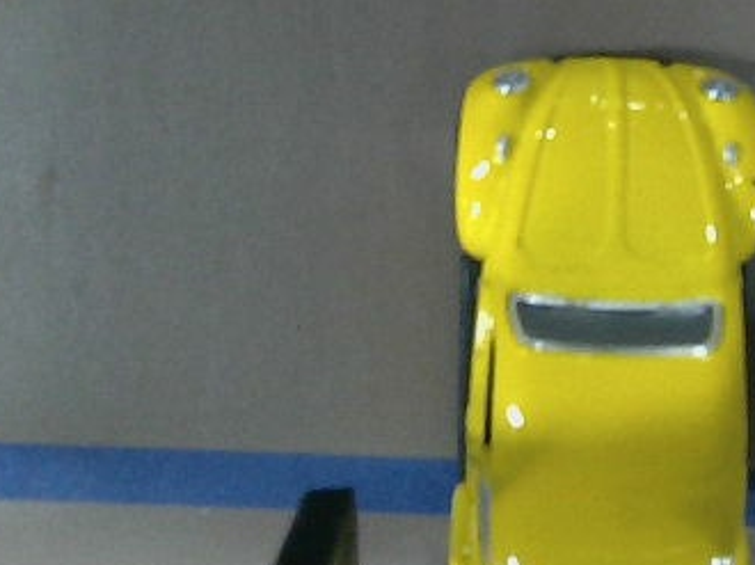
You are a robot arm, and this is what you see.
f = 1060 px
How far is the yellow beetle car seen at (612,174) from where the picture was taken? Answer: 16.1cm.
How far do I shift left or right to line up with the yellow beetle car seen at (612,174)? Answer: Right by 0.1cm.
